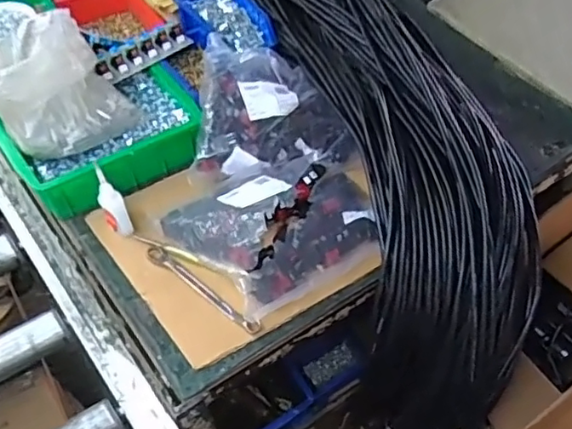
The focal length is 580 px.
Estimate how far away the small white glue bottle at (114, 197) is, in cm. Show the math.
Opposite edges: (94, 165), (128, 236)
True size ≈ 9.9 cm
Size in pixels = √((128 − 94)² + (236 − 165)²) = 79 px
Distance from the camera = focal length × true size / size in pixels = 580 × 9.9 / 79 = 72.7 cm
